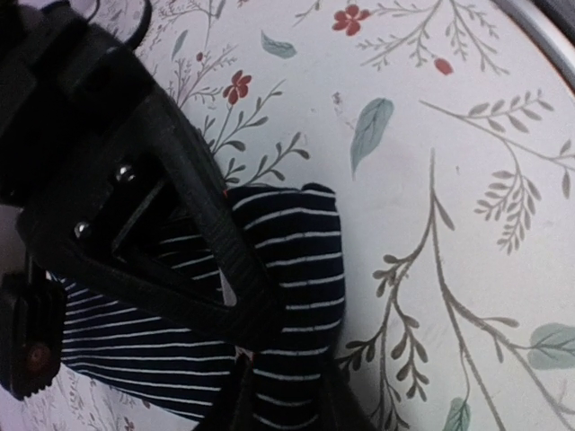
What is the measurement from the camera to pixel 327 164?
0.110 m

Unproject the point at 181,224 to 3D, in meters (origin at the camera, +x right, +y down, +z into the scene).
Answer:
(-0.045, 0.006, 0.130)

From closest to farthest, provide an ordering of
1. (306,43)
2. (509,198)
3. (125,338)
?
(509,198) → (306,43) → (125,338)

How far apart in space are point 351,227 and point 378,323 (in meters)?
0.033

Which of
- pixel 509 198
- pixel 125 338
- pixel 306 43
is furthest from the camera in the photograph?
pixel 125 338

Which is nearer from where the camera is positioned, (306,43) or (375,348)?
(375,348)

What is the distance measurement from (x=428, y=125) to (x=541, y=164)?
4.1 centimetres

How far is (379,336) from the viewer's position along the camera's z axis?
0.090 m

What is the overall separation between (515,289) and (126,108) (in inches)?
4.88

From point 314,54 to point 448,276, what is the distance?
10.3 centimetres

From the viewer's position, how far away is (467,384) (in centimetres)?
7.2

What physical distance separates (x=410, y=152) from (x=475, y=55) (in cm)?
4.7

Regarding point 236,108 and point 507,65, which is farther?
point 236,108

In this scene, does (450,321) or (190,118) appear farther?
(190,118)

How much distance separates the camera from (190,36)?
0.177m

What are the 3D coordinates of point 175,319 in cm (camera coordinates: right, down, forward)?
(-3.1, 3.1, 8.0)

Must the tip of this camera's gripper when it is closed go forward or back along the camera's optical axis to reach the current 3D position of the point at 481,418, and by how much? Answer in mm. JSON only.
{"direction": "back", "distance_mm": 27}

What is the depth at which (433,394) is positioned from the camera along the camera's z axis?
7.7 cm

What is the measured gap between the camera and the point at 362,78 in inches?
4.27

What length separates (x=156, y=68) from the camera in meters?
0.189

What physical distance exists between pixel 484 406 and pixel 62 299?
167 mm

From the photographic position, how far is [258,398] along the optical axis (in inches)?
3.26

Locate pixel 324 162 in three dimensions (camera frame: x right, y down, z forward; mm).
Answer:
(15, -18, 111)

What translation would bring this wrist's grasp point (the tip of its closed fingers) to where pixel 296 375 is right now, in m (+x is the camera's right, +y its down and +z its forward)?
(0.003, -0.002, -0.010)

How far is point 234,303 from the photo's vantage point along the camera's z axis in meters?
0.090

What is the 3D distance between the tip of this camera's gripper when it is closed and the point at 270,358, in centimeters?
1.3

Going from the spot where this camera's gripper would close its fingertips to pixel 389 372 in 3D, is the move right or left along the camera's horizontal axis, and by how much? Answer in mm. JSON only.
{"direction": "right", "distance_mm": 33}
